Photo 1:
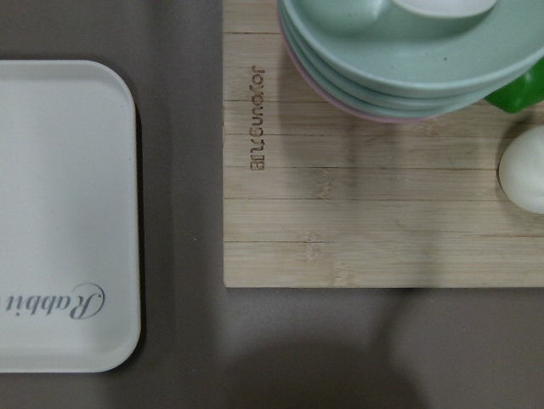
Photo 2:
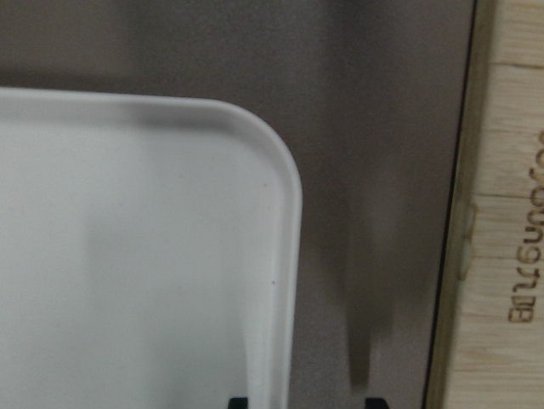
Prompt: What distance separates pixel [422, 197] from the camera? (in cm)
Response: 15.6cm

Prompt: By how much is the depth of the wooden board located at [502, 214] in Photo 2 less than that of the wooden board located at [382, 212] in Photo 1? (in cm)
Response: 14.0cm

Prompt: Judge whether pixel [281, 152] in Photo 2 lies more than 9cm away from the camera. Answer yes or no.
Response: yes

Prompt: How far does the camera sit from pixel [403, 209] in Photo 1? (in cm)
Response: 28.2cm

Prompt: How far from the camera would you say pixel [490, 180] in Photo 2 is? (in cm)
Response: 13.9cm

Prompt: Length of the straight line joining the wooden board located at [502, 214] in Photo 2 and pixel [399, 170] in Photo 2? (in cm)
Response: 3.9cm

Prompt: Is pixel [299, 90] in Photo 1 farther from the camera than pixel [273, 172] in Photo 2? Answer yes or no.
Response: yes

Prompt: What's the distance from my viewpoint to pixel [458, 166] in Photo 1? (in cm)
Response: 28.0cm

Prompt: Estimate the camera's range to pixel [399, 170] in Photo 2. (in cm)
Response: 15.4cm

